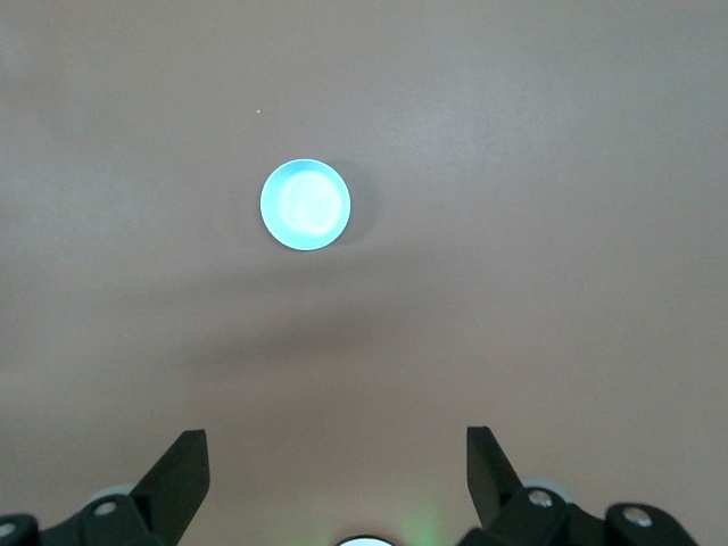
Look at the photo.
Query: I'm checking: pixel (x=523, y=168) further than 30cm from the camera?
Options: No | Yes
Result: Yes
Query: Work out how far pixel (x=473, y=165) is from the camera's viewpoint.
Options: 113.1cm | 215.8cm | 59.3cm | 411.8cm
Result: 59.3cm
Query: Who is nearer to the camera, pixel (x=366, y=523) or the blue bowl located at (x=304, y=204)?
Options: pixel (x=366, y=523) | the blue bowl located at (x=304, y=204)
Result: the blue bowl located at (x=304, y=204)
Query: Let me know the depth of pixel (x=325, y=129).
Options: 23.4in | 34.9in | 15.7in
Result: 23.4in
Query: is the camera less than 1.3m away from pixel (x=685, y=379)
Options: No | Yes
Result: Yes
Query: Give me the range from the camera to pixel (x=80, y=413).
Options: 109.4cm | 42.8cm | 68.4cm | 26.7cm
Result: 68.4cm
